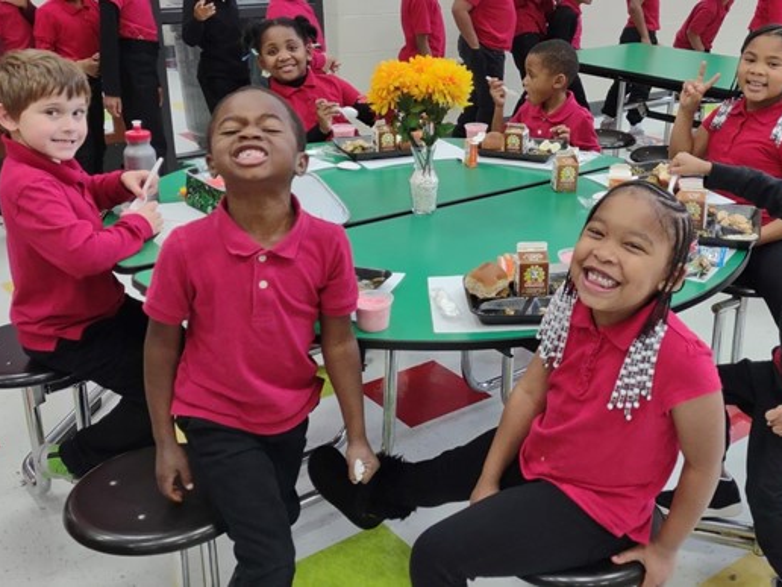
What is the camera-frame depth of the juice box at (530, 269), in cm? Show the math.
Edge pixels: (531, 241), (532, 296)
Physical size parallel to the image plane: about 11.9 cm
Size in the image = sqrt((532 - 531)^2 + (296 - 241)^2) = 55 px
Focal length: about 910 px
Depth = focal length * physical size / size in the image = 910 * 11.9 / 55 = 196.9 cm
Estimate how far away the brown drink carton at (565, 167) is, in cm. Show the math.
Edge pixels: (567, 148), (564, 192)
Physical size parallel to the image plane: about 13.7 cm
Size in the image = sqrt((567 - 564)^2 + (192 - 148)^2) = 44 px
Depth = focal length * physical size / size in the image = 910 * 13.7 / 44 = 283.3 cm
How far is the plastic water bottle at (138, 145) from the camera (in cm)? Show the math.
Edge pixels: (138, 120), (138, 170)
Physical size parallel to the image plane: about 14.9 cm
Size in the image = 170 - 120 = 50 px
Depth = focal length * physical size / size in the image = 910 * 14.9 / 50 = 271.2 cm
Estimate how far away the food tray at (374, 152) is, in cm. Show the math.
Edge pixels: (336, 148), (410, 148)
Physical size parallel to the image plane: about 25.7 cm
Size in the image = 410 - 336 = 74 px
Depth = focal length * physical size / size in the image = 910 * 25.7 / 74 = 316.0 cm
